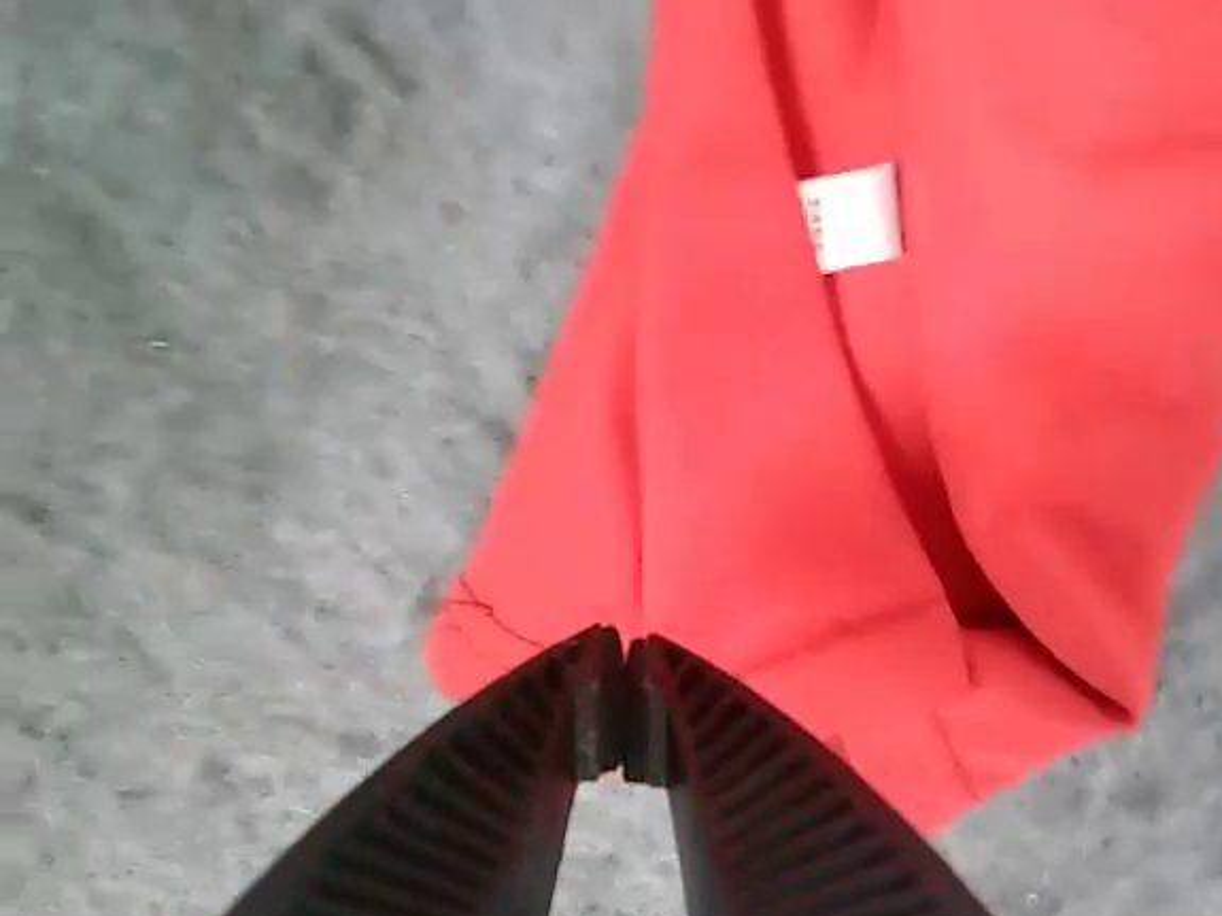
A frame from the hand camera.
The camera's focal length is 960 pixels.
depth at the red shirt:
0.183 m
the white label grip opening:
0.016 m
